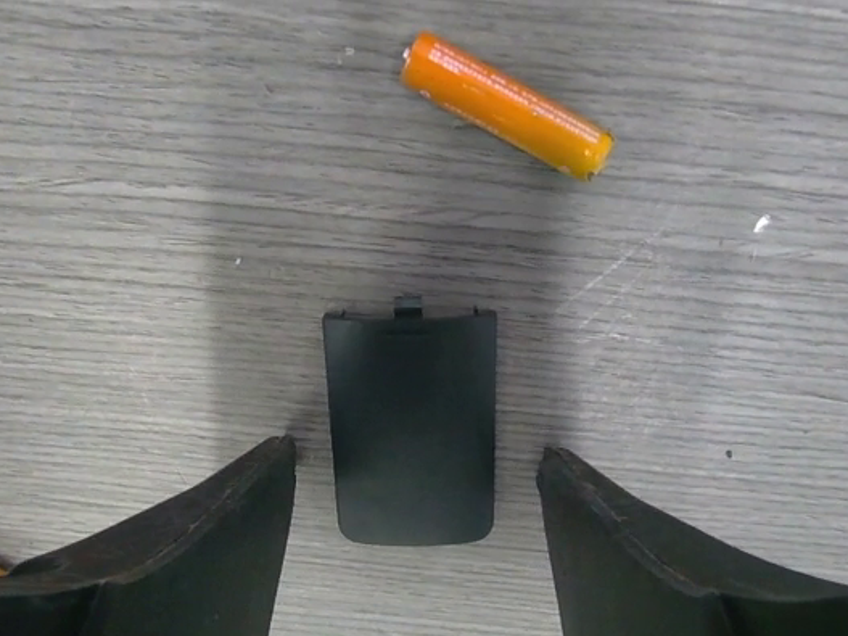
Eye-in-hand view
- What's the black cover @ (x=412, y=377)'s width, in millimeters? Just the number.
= 37
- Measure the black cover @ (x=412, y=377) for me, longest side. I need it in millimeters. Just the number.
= 59
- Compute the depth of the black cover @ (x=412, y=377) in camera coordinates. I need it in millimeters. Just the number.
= 138
